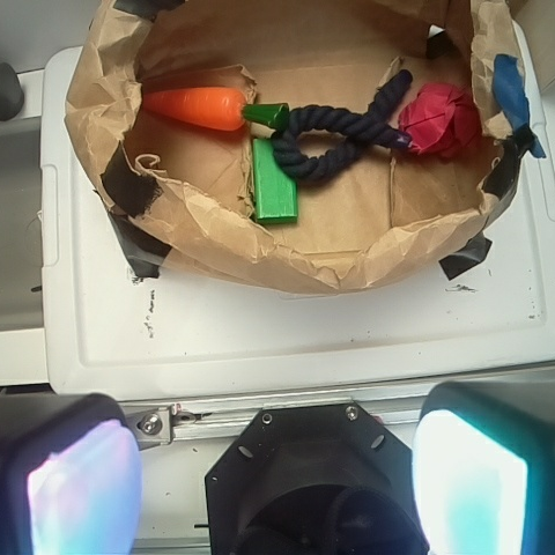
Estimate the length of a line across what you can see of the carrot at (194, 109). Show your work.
Actual size ≈ 2.5 cm
Edge pixels: (194, 88), (194, 124)
Size in pixels = 124 - 88 = 36 px
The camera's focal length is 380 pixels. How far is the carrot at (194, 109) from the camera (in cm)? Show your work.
Distance = focal length · actual size / size in pixels = 380 · 2.5 / 36 = 26.4 cm
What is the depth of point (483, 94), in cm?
19.2
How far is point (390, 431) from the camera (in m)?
0.28
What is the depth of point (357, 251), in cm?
28.1
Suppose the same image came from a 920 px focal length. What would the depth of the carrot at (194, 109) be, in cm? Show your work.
Distance = focal length · actual size / size in pixels = 920 · 2.5 / 36 = 63.9 cm
